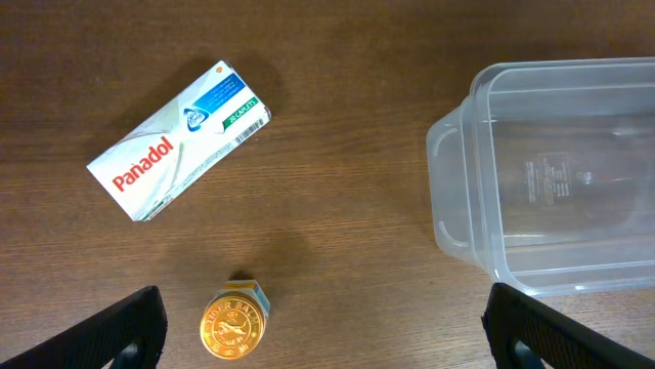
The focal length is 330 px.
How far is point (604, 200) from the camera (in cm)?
30.0
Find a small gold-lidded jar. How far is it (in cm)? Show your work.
Pixel: (235, 317)
Edges: (209, 305), (263, 332)
Size in the image = √((263 − 209)² + (332 − 305)²) = 60 px
Real size ≈ 3.7 cm
Depth = focal length × real size ÷ size in the image = 330 × 3.7 ÷ 60 = 20.4 cm
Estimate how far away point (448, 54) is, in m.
0.292
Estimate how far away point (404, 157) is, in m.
0.280
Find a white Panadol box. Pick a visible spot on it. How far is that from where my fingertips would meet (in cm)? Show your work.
Where the fingertips would meet: at (325, 303), depth ≈ 9.5 cm
White Panadol box: at (148, 167), depth ≈ 22.6 cm
Forward = object depth − fingertip depth = 22.6 − 9.5 = 13.1 cm
Right of the fingertips ≈ -12.2 cm
Down from the fingertips ≈ -4.6 cm
Distance = √(forward² + right² + down²) = √(13.1² + (-12.2)² + (-4.6)²) = 18.5 cm
